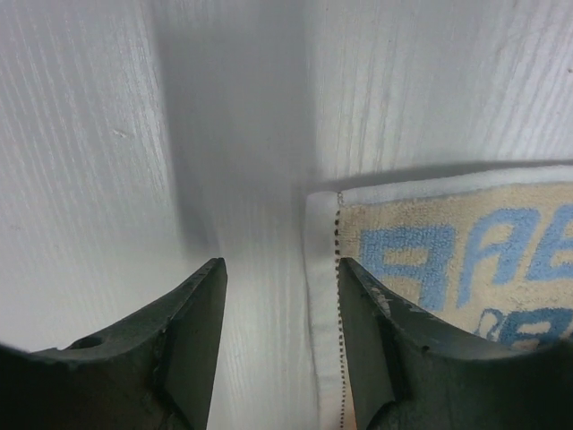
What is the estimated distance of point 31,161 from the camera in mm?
130

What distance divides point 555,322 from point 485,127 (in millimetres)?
123

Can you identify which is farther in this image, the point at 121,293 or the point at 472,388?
the point at 121,293

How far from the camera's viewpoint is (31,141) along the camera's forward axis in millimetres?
126

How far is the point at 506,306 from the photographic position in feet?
0.610

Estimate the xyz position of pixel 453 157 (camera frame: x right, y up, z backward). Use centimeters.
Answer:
(6.1, 2.1, -14.0)

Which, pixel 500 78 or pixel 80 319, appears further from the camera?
pixel 80 319

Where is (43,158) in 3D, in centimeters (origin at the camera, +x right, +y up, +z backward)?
(-8.2, 1.9, -13.0)

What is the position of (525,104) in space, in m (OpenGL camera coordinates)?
(0.082, 0.038, -0.131)

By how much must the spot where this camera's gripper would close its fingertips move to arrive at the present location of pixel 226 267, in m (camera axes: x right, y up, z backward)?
(-0.023, -0.003, -0.012)

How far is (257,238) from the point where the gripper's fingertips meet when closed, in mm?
14

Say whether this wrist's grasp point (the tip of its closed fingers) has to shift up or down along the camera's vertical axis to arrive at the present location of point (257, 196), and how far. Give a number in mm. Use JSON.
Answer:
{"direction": "up", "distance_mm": 26}

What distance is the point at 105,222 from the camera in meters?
0.145

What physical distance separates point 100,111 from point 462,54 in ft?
0.379

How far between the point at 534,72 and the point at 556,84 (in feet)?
0.033

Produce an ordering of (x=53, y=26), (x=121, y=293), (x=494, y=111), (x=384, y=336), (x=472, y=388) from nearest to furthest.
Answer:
(x=472, y=388) < (x=384, y=336) < (x=53, y=26) < (x=494, y=111) < (x=121, y=293)

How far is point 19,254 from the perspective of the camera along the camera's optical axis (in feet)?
0.494

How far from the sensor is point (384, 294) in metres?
0.102

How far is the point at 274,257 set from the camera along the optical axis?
0.524 feet

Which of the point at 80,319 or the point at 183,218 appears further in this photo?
the point at 80,319

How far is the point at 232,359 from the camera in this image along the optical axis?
0.194 meters

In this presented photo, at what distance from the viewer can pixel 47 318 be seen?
170 millimetres

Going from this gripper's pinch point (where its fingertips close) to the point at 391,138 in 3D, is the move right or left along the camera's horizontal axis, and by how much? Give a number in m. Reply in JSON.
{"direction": "right", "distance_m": 0.039}

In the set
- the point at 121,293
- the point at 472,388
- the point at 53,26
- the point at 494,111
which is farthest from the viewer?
the point at 121,293

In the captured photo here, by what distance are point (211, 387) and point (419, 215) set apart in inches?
3.89

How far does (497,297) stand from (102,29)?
193 millimetres

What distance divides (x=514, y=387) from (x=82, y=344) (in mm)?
70
